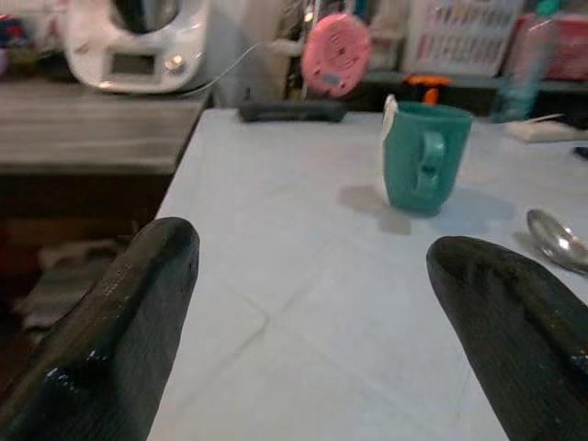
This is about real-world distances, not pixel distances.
Prompt: How far is the point at column 379, row 378 to the point at column 374, row 390?
Response: 8 mm.

Prompt: How far is the point at column 209, row 344 to the point at column 436, row 80?
a: 1404 mm
b: 681 mm
Response: b: 681 mm

Prompt: How far is the point at column 288, row 319 to the point at column 390, row 115?
a: 101 mm
b: 49 mm
c: 207 mm
d: 24 mm
Response: c: 207 mm

